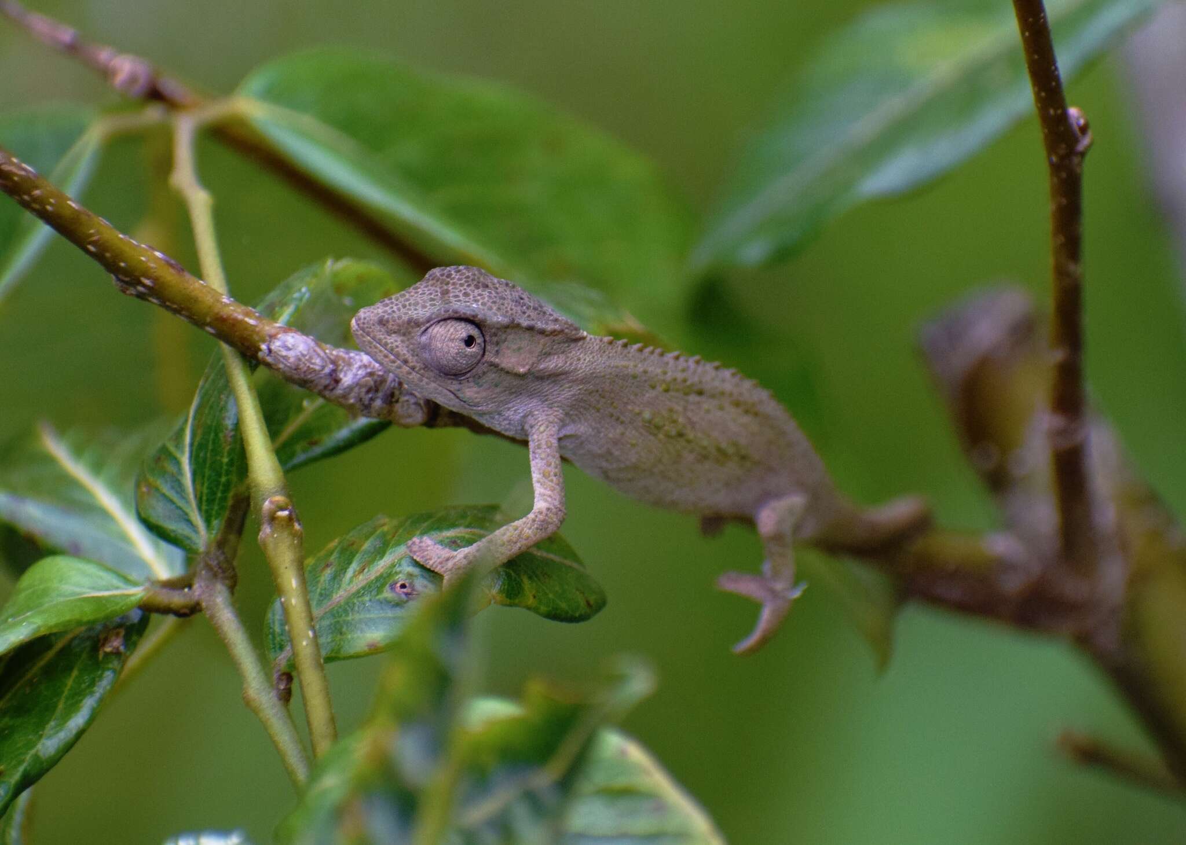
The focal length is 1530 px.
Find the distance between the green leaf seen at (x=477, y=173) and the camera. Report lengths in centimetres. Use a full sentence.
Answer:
The depth of the green leaf seen at (x=477, y=173) is 17.3 cm.
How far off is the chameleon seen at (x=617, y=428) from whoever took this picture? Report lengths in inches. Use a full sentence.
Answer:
The depth of the chameleon seen at (x=617, y=428) is 6.3 in.
